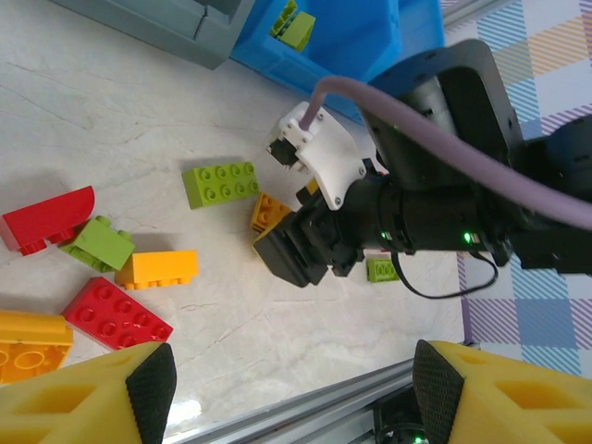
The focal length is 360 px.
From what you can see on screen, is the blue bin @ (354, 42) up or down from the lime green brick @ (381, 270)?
Up.
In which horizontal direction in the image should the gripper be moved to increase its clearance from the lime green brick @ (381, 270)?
Left.
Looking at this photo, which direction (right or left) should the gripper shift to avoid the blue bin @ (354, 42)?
Left.
